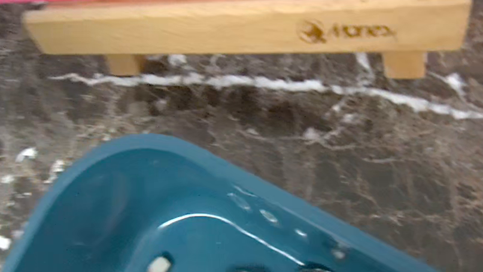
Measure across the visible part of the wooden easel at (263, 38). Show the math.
Real span ≈ 19.0 cm
Endpoints: (42, 51), (466, 27)
Apparent span = √((466 - 42)² + (51 - 27)²) = 425 px
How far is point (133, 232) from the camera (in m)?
0.20
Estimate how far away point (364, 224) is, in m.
0.19
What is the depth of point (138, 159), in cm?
16.3
